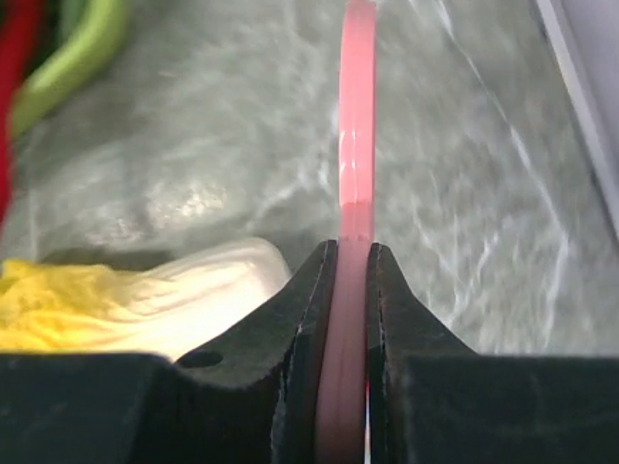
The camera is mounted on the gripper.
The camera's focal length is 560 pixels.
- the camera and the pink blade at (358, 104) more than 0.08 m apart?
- Yes
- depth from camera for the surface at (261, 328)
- I'd say 0.09 m.
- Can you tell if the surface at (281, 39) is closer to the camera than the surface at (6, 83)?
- No
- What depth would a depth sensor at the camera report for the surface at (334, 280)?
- I'd estimate 0.11 m.
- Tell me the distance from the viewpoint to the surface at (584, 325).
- Maybe 0.39 m.
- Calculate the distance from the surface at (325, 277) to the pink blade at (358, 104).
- Roughly 0.06 m in a straight line.
